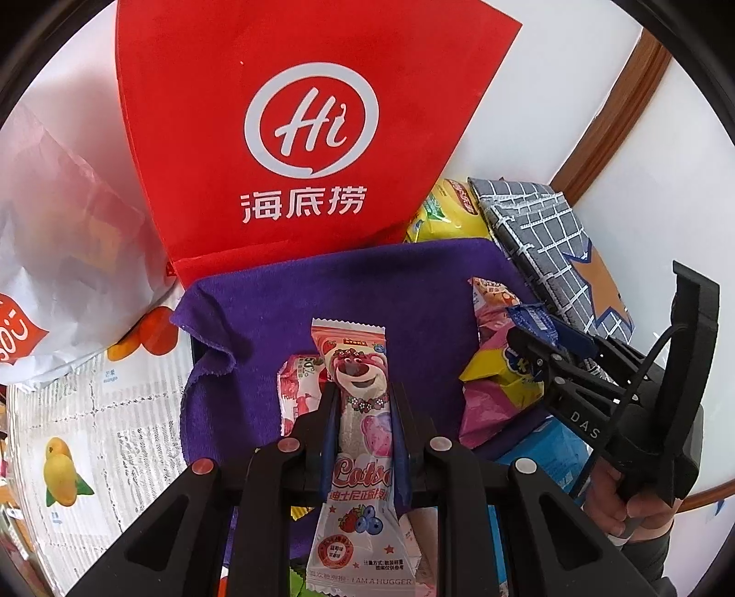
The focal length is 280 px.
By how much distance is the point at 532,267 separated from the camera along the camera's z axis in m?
0.28

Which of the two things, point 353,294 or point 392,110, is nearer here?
point 392,110

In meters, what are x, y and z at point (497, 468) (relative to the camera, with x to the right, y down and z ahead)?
(0.039, 0.044, 0.068)

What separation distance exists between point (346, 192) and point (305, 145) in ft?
0.18

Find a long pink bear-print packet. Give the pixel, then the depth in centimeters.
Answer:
[361, 441], 9.5 centimeters

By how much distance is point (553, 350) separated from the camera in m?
0.15

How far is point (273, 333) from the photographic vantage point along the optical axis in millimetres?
226

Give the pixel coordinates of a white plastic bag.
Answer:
(60, 230)

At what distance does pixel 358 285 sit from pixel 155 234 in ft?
0.67

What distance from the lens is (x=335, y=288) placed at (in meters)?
0.26

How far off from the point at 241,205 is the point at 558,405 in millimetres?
236

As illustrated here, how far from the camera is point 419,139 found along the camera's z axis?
17.0 cm

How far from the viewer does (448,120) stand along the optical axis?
0.516 ft

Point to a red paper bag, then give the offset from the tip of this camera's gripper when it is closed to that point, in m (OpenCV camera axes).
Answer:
(294, 133), offset (-0.041, -0.147, 0.010)

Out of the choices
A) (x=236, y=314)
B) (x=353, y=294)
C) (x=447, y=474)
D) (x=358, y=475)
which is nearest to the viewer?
(x=447, y=474)

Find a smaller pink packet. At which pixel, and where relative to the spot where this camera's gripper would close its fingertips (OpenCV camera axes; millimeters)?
[299, 391], offset (-44, 15, 58)

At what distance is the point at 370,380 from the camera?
0.368ft

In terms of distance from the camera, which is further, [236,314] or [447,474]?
[236,314]

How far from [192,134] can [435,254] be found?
249 millimetres

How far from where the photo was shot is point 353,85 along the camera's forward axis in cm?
12.1

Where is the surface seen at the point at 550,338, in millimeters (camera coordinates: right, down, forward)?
(148, 15, 187)
